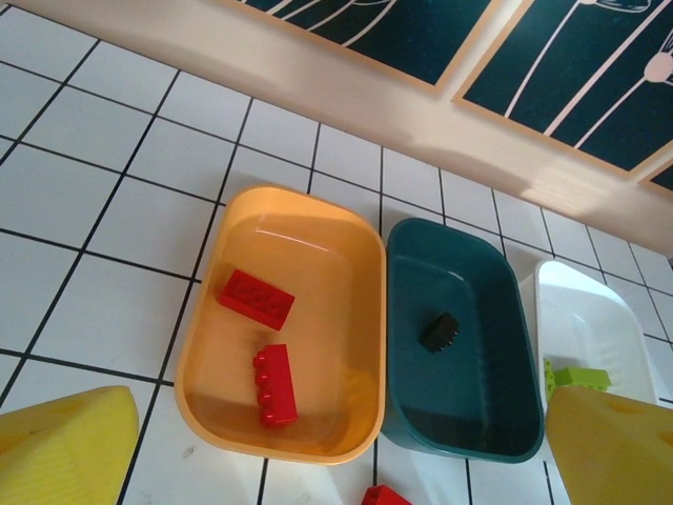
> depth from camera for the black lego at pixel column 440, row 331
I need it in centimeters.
43.5 centimeters
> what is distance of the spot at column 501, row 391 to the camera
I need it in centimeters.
43.4 centimeters
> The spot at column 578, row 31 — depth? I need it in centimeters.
48.1 centimeters
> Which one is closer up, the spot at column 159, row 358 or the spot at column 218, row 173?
The spot at column 159, row 358
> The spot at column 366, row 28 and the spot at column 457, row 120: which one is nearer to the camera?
The spot at column 366, row 28
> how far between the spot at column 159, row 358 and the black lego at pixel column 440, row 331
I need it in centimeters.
27.2 centimeters
